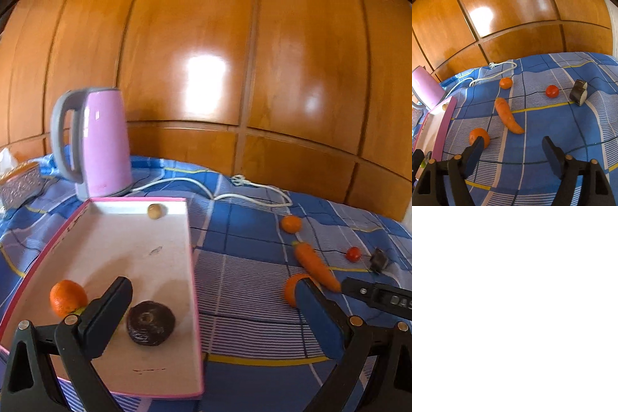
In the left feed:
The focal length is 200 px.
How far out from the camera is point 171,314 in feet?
0.47

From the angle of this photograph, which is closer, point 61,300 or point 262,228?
point 61,300

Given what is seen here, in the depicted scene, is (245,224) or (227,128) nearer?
(245,224)

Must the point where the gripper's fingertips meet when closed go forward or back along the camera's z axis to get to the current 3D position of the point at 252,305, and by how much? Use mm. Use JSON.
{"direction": "forward", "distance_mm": 59}

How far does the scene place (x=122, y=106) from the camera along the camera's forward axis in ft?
1.16

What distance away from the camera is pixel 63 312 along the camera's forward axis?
11.9 cm

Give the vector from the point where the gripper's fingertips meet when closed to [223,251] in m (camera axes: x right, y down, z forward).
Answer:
(0.021, 0.021, 0.146)

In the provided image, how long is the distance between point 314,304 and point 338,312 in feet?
0.05

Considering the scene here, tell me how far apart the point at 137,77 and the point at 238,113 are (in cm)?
31.5

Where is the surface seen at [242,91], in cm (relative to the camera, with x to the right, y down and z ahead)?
(9.3, -31.1, 45.6)

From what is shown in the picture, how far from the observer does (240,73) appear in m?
0.43

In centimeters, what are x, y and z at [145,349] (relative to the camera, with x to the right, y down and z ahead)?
(-5.3, 12.0, 12.6)

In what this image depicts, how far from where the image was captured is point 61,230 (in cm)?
22.6

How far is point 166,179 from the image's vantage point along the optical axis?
1.568 ft

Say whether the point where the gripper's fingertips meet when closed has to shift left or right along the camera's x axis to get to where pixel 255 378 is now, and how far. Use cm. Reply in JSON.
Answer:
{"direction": "right", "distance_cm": 3.5}

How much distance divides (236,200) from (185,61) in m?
0.41

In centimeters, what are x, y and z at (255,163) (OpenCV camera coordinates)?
(14.1, -12.2, 53.6)

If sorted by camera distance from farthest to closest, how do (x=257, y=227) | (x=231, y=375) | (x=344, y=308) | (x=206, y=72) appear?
1. (x=206, y=72)
2. (x=257, y=227)
3. (x=344, y=308)
4. (x=231, y=375)

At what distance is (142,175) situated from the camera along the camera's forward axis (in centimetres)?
52.5

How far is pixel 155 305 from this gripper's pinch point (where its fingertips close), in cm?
6.7

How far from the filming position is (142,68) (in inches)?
17.61

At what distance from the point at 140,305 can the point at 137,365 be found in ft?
0.18

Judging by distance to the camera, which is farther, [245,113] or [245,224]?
[245,113]

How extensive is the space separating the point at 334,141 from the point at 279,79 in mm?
243

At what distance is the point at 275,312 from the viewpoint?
0.585ft

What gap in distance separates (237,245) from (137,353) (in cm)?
20.8

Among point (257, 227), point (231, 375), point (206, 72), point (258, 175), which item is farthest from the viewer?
point (258, 175)
